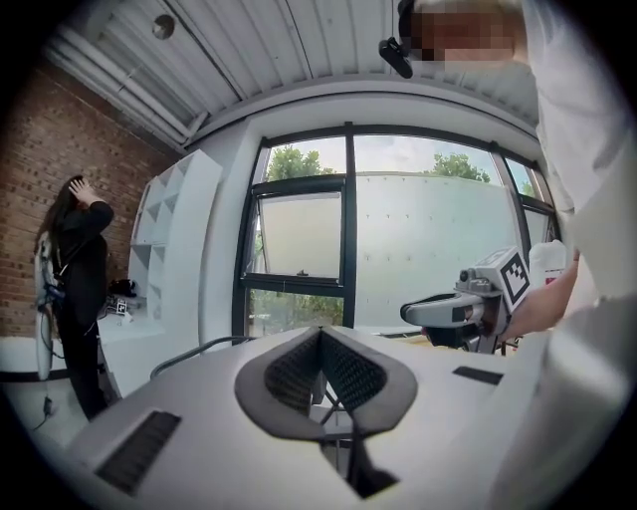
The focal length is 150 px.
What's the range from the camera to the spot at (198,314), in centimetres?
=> Approximately 84.1 cm.
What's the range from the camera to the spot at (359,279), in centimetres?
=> Approximately 104.3 cm.
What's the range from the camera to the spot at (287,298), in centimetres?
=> Approximately 121.5 cm.
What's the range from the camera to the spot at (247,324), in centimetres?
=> Approximately 120.6 cm.
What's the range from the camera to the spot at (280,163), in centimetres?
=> Approximately 136.5 cm.
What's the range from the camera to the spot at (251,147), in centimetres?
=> Approximately 120.6 cm.
